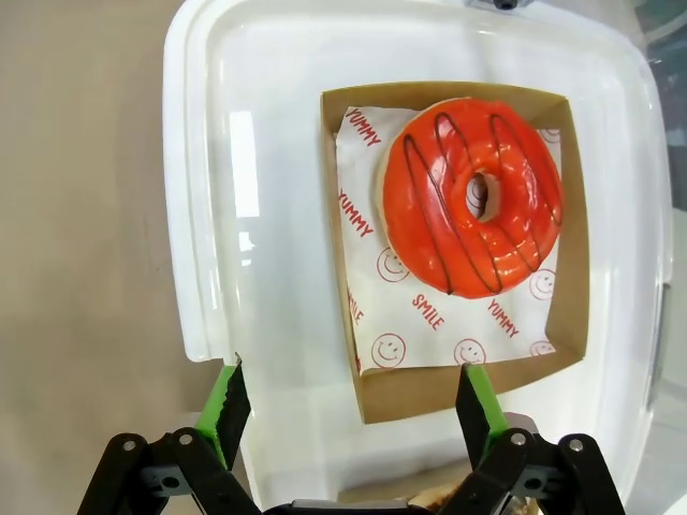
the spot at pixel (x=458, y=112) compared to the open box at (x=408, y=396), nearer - the spot at pixel (x=458, y=112)
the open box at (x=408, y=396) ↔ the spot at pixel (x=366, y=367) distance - 3 centimeters
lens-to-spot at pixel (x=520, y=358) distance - 19 centimeters
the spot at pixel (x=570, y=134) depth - 17 centimeters
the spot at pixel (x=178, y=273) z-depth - 15 centimeters
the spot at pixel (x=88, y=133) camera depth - 16 centimeters
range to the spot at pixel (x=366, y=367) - 19 centimeters
